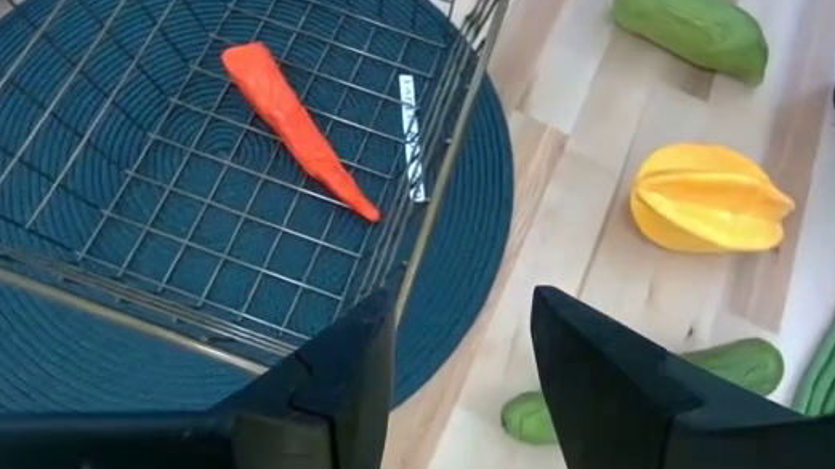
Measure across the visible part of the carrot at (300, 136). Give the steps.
Actual size ≈ 12.0 cm
Edges: (239, 47), (346, 204)
Size in the image = sqrt((346 - 239)^2 + (204 - 47)^2) = 190 px
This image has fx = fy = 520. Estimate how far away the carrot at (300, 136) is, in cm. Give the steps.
Depth = focal length * actual size / size in the image = 520 * 12.0 / 190 = 32.8 cm
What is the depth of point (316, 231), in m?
0.328
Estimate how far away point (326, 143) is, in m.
0.327
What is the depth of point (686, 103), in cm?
39.5
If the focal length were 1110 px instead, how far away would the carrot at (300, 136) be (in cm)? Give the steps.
Depth = focal length * actual size / size in the image = 1110 * 12.0 / 190 = 70.1 cm
